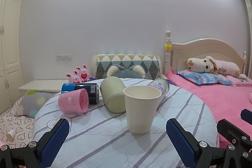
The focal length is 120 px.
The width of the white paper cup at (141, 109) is 6 cm.
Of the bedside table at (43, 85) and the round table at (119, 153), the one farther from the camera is the bedside table.
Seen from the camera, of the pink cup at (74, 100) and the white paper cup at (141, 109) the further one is the pink cup.
